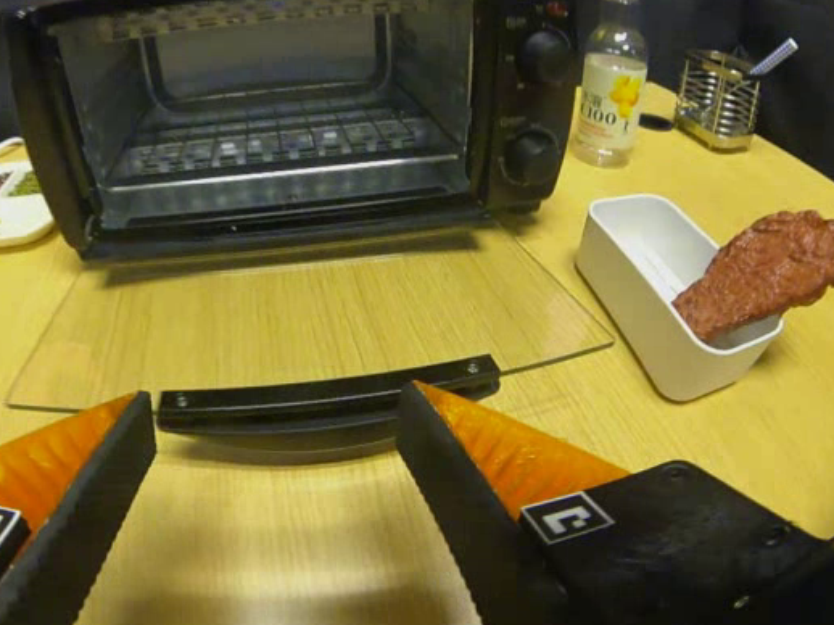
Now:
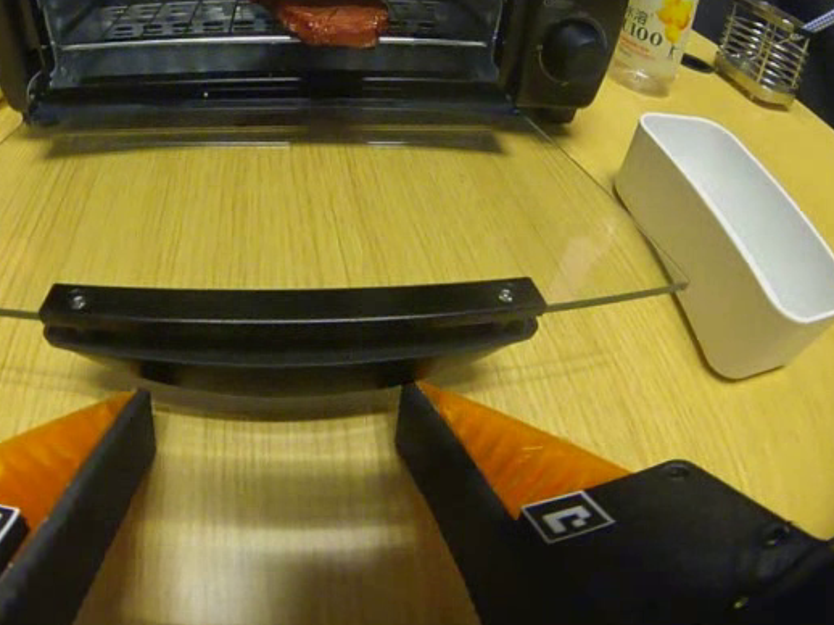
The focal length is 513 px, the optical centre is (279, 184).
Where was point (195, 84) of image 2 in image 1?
[223, 220]
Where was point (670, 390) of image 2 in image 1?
[625, 418]
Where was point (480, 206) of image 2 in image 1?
[463, 298]
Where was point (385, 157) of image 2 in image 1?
[383, 265]
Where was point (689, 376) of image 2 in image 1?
[641, 404]
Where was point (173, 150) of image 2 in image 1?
[211, 273]
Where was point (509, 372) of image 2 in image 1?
hidden
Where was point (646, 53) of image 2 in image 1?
[603, 132]
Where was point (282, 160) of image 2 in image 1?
[302, 275]
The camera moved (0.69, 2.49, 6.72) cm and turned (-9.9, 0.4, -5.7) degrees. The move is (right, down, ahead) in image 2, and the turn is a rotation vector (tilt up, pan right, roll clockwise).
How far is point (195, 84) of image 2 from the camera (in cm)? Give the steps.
Same point in image 1: (223, 220)
Lens distortion: too large to triangulate
Depth by eye ≈ 26.9 cm
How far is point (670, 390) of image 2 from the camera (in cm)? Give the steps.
Same point in image 1: (625, 418)
Lens distortion: too large to triangulate
Depth by eye ≈ 13.8 cm
